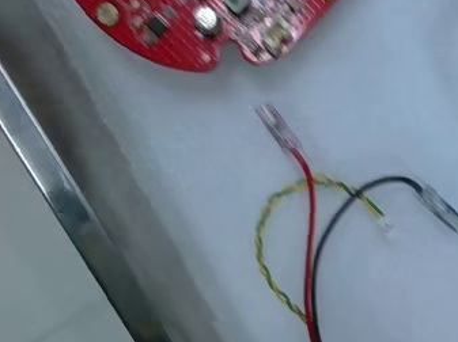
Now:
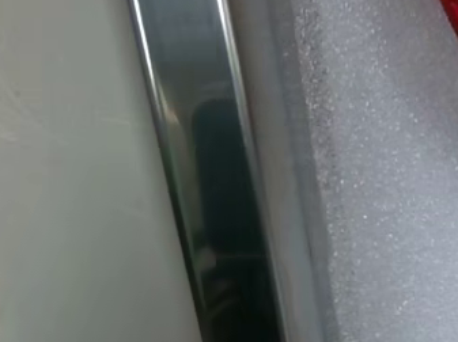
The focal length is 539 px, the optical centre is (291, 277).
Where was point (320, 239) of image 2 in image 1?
[120, 153]
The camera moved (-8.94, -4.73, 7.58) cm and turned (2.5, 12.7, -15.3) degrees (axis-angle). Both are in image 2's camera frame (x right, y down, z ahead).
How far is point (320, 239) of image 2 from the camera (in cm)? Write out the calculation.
In image 1: (120, 153)
Lens distortion: small
Without the rotation = (120, 153) rotated by (-2.5, -12.7, 15.3) degrees = (21, 106)
Disparity in x = 21 − 320 = -299 px
Pixels from centre = 21 − 291 = -270 px
Depth = (focal length × move right − pixels from centre × move ahead) / disparity = (539 × (-8.94) − (-270) × 7.58) / (-299) = (-4818.66 − (-2046.6)) / (-299) = -2772.06 / (-299) = 9.3 cm
